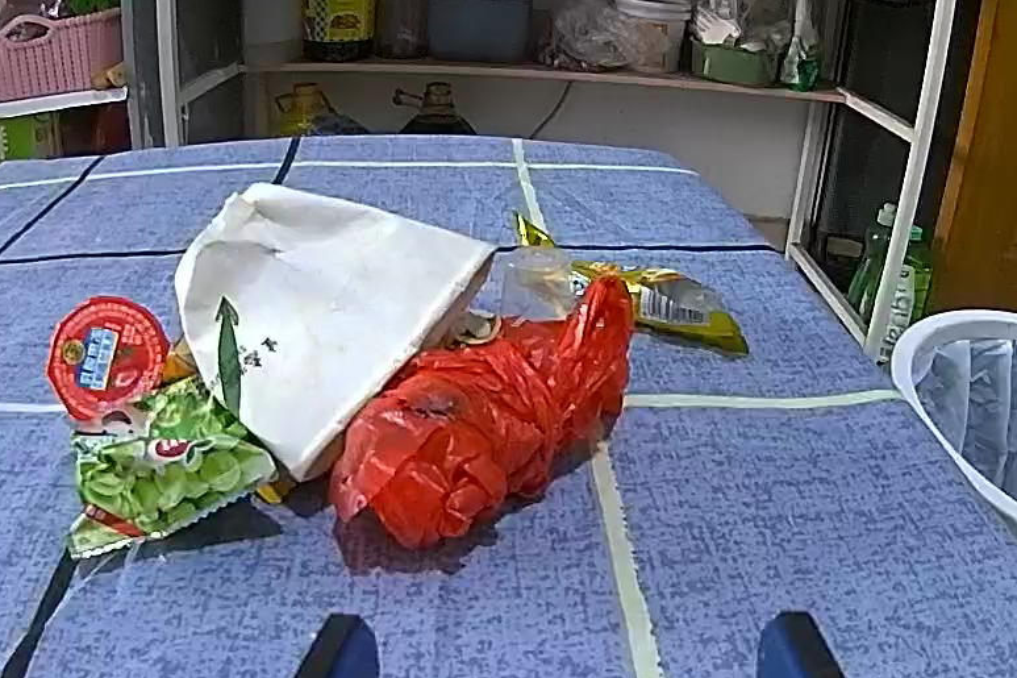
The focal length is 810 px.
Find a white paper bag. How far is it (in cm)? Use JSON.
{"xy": [337, 288], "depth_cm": 24.1}
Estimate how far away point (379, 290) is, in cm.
24.1
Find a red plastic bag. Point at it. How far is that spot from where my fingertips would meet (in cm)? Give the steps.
Where the fingertips would meet: pixel (561, 627), depth ≈ 13.1 cm
Red plastic bag: pixel (476, 424), depth ≈ 22.1 cm
Ahead = object depth - fingertip depth = 22.1 - 13.1 = 9.0 cm
Right of the fingertips ≈ -2.3 cm
Down from the fingertips ≈ -3.3 cm
Distance = sqrt(ahead^2 + right^2 + down^2) = sqrt(9.0^2 + (-2.3)^2 + (-3.3)^2) = 9.9 cm
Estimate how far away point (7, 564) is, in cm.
20.3
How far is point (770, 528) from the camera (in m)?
0.252
